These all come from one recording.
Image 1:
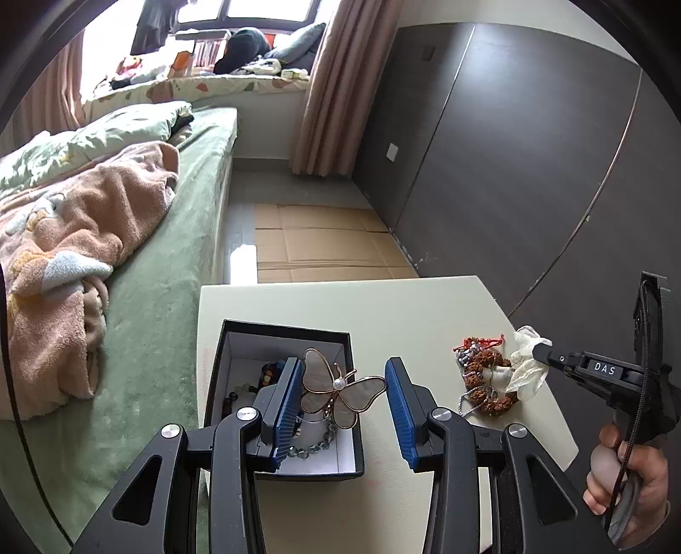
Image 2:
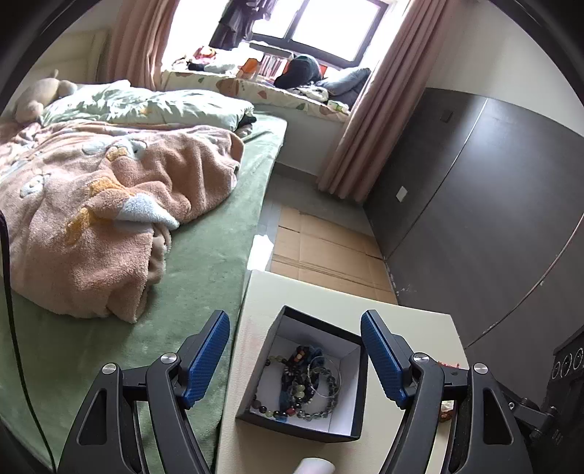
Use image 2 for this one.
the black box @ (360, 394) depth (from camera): 7 inches.
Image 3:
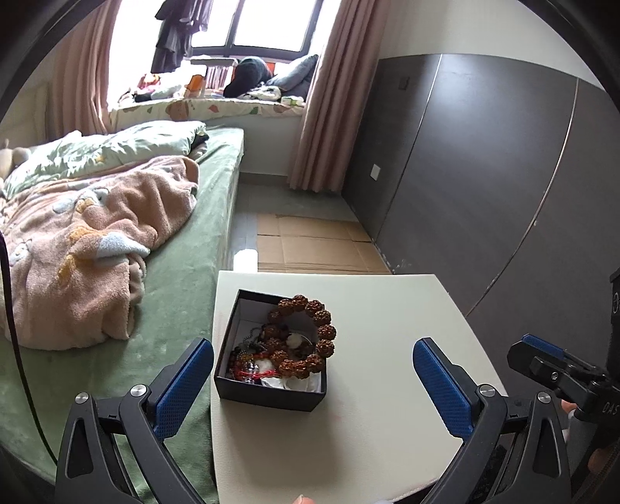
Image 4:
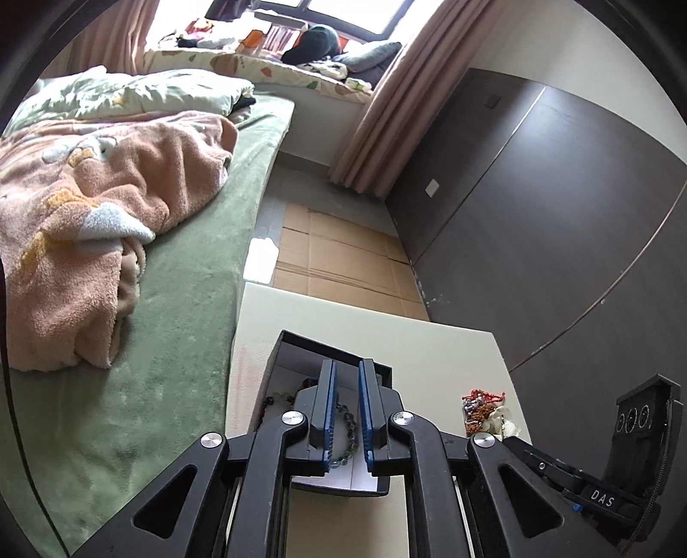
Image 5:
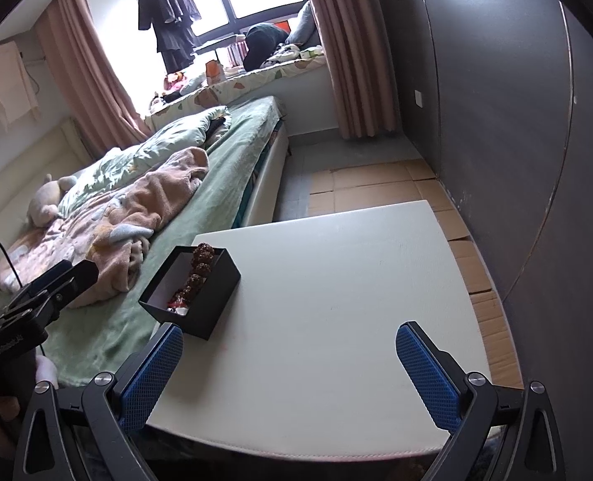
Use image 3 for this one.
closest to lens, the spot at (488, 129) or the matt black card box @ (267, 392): The matt black card box @ (267, 392).
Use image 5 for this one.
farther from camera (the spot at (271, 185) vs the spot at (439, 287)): The spot at (271, 185).
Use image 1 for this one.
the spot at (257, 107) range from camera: 46 inches.
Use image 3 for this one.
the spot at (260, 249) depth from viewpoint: 45 inches.
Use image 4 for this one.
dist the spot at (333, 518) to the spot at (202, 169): 18 inches.
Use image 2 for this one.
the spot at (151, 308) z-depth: 8 inches.
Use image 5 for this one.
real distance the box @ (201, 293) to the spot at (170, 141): 32 inches.
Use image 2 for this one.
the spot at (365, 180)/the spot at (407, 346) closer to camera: The spot at (407, 346).
